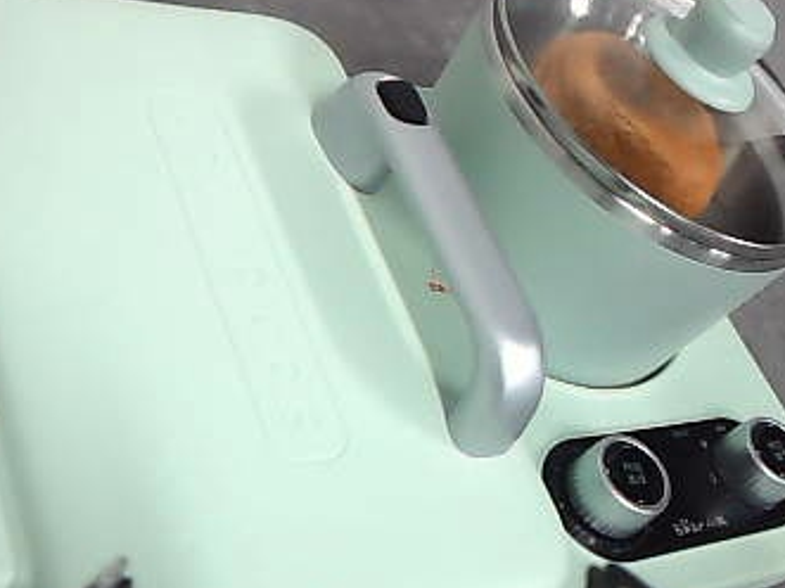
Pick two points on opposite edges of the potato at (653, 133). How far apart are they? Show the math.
Actual size: about 8.8 cm
Edges: (546, 43), (717, 186)
Size in pixels = sqrt((717 - 546)^2 + (186 - 43)^2) = 223 px
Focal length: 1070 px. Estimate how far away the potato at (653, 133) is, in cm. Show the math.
Distance from the camera = focal length * actual size / size in pixels = 1070 * 8.8 / 223 = 42.2 cm
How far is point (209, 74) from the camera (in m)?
0.395
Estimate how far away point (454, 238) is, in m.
0.340
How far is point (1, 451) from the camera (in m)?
0.280
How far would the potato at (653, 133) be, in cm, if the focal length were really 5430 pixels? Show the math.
Distance from the camera = focal length * actual size / size in pixels = 5430 * 8.8 / 223 = 214.3 cm
